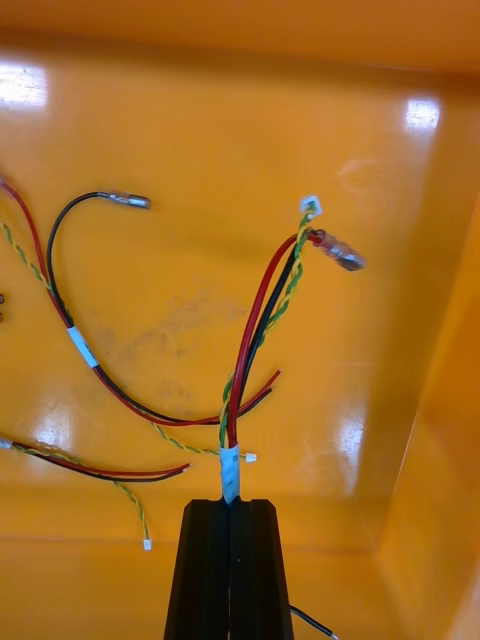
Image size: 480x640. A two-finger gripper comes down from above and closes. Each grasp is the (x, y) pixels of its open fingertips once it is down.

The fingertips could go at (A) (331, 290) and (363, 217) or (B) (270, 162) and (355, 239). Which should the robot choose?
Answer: A

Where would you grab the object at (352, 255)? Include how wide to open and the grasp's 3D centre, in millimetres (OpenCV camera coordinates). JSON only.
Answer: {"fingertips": [[296, 159], [346, 313]], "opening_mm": 72, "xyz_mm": [40, -34, 172]}

